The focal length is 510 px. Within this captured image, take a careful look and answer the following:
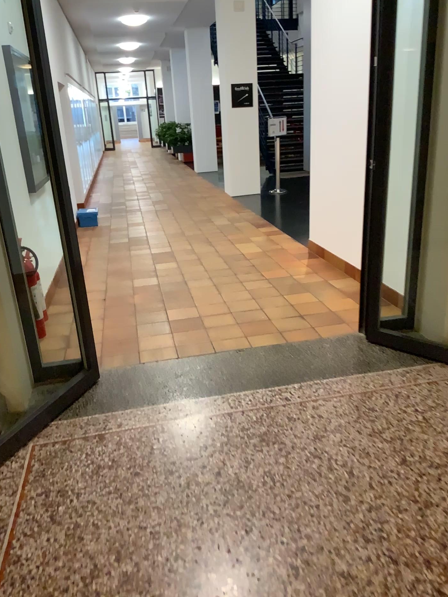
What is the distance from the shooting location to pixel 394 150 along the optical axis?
3.19 meters

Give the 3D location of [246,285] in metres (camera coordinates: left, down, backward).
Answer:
(-0.20, -0.12, -4.60)

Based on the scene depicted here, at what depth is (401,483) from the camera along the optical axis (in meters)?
2.13

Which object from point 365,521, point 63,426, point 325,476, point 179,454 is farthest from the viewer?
point 63,426

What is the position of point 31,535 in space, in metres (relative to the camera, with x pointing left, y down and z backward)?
(0.74, 0.92, -1.97)

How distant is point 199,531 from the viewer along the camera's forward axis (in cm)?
195

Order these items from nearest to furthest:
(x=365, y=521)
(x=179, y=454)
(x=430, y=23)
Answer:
(x=365, y=521), (x=179, y=454), (x=430, y=23)

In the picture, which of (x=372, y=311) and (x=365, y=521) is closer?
(x=365, y=521)

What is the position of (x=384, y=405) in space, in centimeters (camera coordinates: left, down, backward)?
(-85, 56, -269)

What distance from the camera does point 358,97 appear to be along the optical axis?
13.8 ft

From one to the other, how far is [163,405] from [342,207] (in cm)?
281

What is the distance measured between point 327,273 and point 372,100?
211 cm

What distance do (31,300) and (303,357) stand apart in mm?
1713

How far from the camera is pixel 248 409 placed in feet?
8.94

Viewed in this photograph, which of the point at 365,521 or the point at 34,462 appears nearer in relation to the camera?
the point at 365,521

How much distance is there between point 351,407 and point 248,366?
0.73 metres

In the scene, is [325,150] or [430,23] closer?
[430,23]

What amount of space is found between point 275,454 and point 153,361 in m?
1.21

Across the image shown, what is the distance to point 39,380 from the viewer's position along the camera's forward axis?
10.2ft

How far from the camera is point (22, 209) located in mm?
4064

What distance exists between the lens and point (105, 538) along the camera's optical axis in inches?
76.3

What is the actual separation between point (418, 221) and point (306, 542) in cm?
217

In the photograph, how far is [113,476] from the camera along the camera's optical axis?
2266 mm
